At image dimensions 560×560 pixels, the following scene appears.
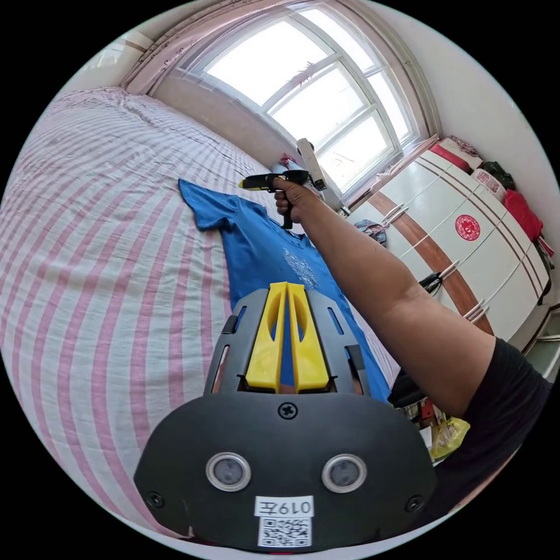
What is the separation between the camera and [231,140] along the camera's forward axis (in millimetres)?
1643

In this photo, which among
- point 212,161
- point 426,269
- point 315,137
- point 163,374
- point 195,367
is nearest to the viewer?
point 163,374

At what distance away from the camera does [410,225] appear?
2.07 m

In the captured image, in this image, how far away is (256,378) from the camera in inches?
2.47

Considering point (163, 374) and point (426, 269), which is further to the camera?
point (426, 269)

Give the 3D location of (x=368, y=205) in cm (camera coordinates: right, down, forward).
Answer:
(164.1, -148.5, 262.7)

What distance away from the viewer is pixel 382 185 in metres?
2.55

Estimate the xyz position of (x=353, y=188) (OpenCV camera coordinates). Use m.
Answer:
(1.584, -2.105, 3.048)

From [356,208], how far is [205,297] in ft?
11.92

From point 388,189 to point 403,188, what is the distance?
0.31 meters

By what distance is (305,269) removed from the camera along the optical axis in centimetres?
66.8

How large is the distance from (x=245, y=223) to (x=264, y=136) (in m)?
2.22

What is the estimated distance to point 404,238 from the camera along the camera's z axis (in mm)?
2148

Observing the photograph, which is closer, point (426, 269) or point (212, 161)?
point (212, 161)

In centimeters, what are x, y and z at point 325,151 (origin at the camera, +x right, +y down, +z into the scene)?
(83.3, -248.5, 244.0)

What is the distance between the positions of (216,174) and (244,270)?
0.60 m

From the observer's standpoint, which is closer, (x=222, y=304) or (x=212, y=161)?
(x=222, y=304)

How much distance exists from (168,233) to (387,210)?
3.15 metres

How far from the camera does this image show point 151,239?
250mm

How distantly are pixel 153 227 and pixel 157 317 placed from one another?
0.20m

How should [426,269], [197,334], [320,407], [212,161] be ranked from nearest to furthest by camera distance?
[320,407] < [197,334] < [212,161] < [426,269]

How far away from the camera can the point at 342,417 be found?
0.140 feet

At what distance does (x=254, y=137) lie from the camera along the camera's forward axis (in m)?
1.72
